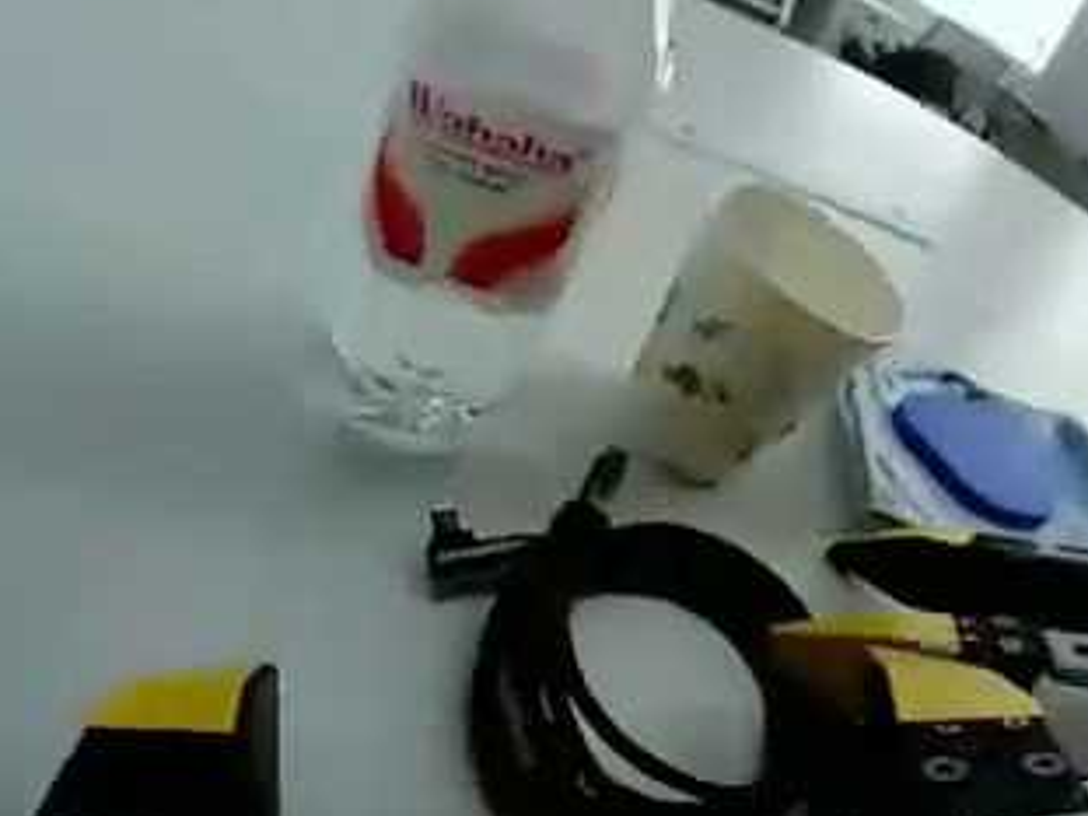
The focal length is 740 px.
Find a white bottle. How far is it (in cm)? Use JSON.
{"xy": [537, 61], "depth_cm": 13.2}
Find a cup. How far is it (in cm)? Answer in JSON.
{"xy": [778, 306], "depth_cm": 18.6}
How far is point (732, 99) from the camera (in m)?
0.586
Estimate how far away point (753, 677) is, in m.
0.189
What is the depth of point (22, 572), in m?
0.136
